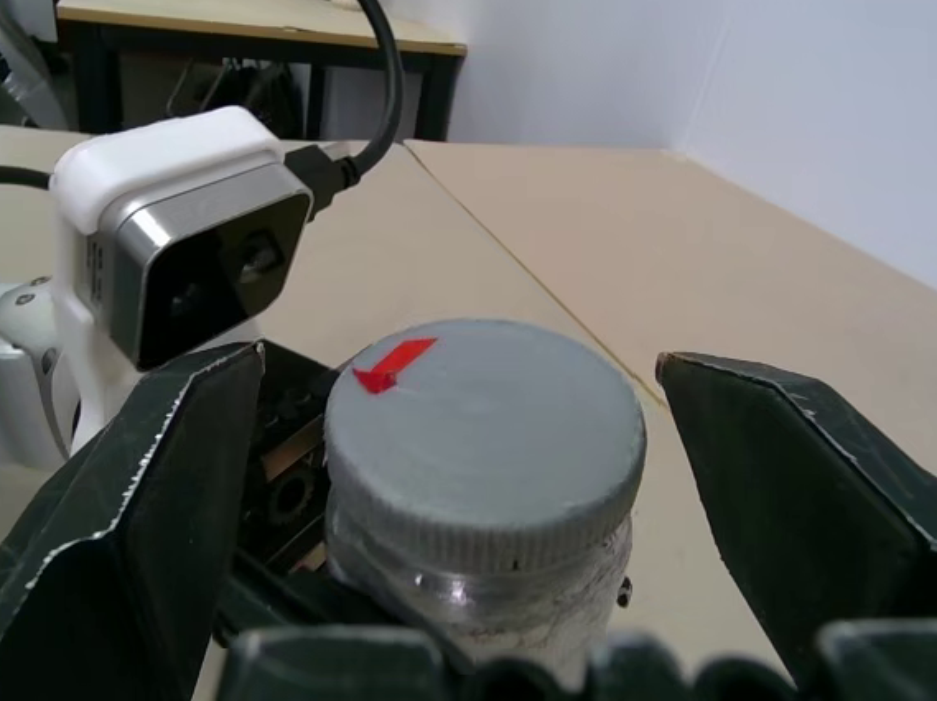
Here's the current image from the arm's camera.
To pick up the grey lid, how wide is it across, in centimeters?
about 4.4 cm
